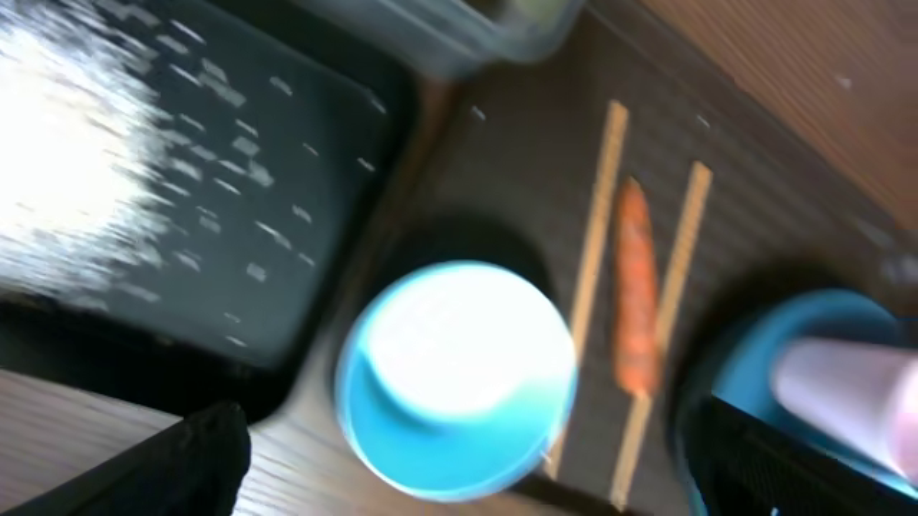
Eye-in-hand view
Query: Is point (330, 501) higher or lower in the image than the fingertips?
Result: In the image, point (330, 501) appears lower than the fingertips.
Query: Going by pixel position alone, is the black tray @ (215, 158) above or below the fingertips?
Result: The black tray @ (215, 158) appears above the fingertips in the image.
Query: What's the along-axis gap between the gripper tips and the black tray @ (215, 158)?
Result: 15.3 centimetres along the approach axis.
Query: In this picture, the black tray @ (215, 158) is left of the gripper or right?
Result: The answer is left.
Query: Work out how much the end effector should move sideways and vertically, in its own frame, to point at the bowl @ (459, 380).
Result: Move 0.1 centimetres left and 10.7 centimetres down.
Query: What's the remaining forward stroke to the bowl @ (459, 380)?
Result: 13.7 centimetres forward.
